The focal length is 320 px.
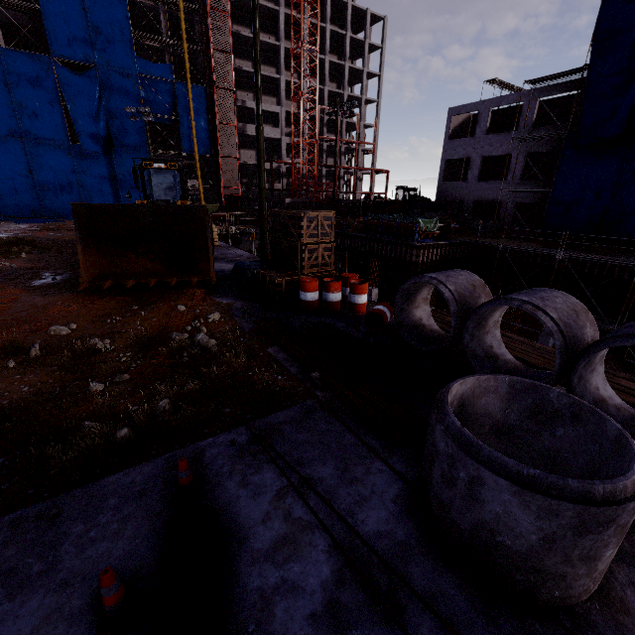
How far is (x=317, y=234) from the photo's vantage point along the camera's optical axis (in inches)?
385

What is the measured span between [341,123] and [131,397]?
203 ft

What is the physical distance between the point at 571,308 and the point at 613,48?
2759cm

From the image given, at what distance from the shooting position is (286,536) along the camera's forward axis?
10.4 feet

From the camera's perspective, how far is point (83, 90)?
3497cm

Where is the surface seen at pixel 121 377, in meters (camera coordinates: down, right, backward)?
(1.09, -3.57, -5.78)

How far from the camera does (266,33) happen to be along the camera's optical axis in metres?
48.3

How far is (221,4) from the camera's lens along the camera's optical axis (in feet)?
134

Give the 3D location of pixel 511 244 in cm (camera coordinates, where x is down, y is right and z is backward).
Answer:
(-553, 1472, -2409)

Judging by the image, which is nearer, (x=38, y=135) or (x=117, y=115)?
(x=38, y=135)

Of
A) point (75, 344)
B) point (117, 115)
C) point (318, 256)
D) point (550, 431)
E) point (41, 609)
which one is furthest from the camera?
point (117, 115)

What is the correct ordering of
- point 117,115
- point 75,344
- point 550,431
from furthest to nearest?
point 117,115 → point 75,344 → point 550,431

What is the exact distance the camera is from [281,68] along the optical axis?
47.2 m

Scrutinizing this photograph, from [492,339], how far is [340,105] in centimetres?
3053

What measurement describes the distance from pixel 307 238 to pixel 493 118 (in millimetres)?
34657

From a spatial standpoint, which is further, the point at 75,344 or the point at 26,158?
the point at 26,158

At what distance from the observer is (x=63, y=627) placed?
247cm

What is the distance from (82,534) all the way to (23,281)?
12208 mm

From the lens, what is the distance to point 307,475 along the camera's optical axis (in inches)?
152

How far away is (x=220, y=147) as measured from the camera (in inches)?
1711

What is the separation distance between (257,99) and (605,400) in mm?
14322

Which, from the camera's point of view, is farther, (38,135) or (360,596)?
(38,135)

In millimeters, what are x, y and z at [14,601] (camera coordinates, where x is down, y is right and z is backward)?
(2341, -2497, -2615)
